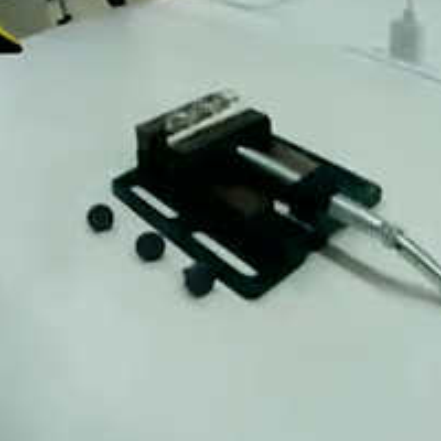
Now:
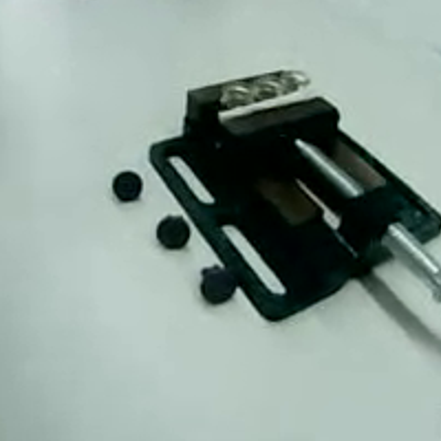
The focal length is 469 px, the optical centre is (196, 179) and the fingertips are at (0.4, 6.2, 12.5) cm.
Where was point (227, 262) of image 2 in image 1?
[202, 260]
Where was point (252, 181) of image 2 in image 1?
[207, 190]
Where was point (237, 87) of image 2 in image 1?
[177, 114]
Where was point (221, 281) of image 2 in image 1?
[201, 276]
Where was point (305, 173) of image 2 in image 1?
[250, 172]
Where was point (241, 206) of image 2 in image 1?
[202, 213]
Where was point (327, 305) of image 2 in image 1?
[295, 276]
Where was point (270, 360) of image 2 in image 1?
[253, 336]
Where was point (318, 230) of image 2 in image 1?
[273, 218]
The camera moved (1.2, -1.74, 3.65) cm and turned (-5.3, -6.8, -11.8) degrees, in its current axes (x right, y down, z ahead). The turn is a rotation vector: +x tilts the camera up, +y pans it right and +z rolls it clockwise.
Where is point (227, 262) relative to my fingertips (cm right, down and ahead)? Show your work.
In image 1: (202, 260)
Lens distortion: small
Without the rotation = (202, 260) rotated by (5.3, 6.8, 11.8) degrees = (245, 222)
Shift in y = 222 - 262 = -40 px
Pixels from centre = 222 - 179 = 43 px
Depth = (focal length * move down - pixels from centre * move ahead) / shift = (469 * (-1.74) - 43 * 3.65) / (-40) = (-816.06 - 156.95) / (-40) = -973.01 / (-40) = 24.3 cm
Right of the camera = (x - centre x) * depth / focal length = (227 - 196) * 24.3 / 469 = 1.6 cm
Down from the camera = (y - centre y) * depth / focal length = (262 - 179) * 24.3 / 469 = 4.3 cm
Offset = (right, down, depth) - fingertips = (1.6, 4.3, 24.3) - (0.4, 6.2, 12.5) = (1.2, -1.9, 11.8) cm
Between the fingers? no
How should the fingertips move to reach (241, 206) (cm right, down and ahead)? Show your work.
In image 1: (202, 213)
Lens distortion: small
Without the rotation = (202, 213) rotated by (5.3, 6.8, 11.8) degrees = (255, 176)
Shift in y = 176 - 206 = -30 px
Pixels from centre = 176 - 179 = -3 px
Depth = (focal length * move down - pixels from centre * move ahead) / shift = (469 * (-1.74) - (-3) * 3.65) / (-30) = (-816.06 - (-10.95)) / (-30) = -805.11 / (-30) = 26.8 cm
Right of the camera = (x - centre x) * depth / focal length = (241 - 196) * 26.8 / 469 = 2.6 cm
Down from the camera = (y - centre y) * depth / focal length = (206 - 179) * 26.8 / 469 = 1.5 cm
Offset = (right, down, depth) - fingertips = (2.6, 1.5, 26.8) - (0.4, 6.2, 12.5) = (2.2, -4.7, 14.3) cm
Between the fingers? no
